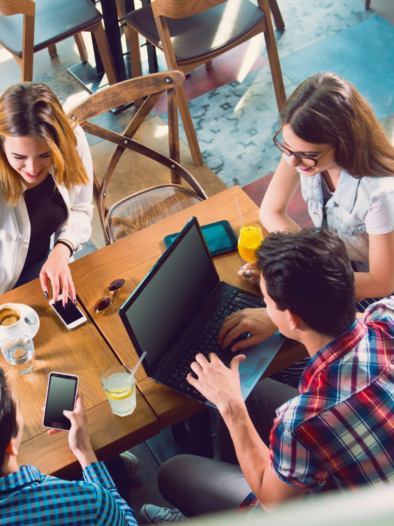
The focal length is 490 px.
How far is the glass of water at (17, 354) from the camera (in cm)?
138.2
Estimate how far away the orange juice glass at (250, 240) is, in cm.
157.8
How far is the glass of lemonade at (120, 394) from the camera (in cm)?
128.5
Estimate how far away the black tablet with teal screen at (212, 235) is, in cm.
165.0
